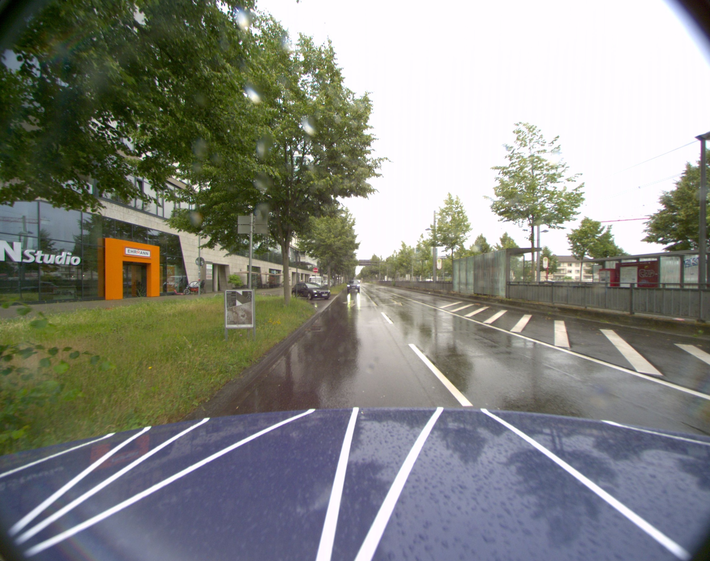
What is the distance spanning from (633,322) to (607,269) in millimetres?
17559

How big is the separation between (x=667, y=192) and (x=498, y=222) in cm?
2429

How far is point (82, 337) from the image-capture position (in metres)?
6.05

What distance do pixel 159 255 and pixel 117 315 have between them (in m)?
14.0

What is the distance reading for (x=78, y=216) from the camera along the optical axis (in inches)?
173

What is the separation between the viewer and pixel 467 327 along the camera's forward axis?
858 cm

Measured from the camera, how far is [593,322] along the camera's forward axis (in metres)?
8.22

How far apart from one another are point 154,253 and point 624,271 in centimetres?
3599

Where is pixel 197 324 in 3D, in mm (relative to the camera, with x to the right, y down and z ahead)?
(-4983, 1294, 7814)

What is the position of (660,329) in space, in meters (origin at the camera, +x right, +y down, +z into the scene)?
(7.83, 1.19, 6.42)

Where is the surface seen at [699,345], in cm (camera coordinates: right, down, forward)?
(727, 132, 528)

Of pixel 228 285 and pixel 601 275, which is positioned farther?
pixel 228 285

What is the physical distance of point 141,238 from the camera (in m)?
32.1

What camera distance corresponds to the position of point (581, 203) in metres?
10.6

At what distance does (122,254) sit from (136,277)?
307 centimetres

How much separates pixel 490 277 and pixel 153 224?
25.2 metres

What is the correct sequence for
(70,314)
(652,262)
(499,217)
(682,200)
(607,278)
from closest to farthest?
(70,314) < (499,217) < (652,262) < (607,278) < (682,200)

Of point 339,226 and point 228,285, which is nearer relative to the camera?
point 339,226

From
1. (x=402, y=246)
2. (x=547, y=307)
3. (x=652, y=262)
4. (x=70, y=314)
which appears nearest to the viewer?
(x=70, y=314)

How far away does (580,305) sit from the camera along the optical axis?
8885 millimetres

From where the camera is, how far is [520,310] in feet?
38.0

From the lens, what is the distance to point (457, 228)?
20856mm

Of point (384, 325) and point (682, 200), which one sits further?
point (682, 200)
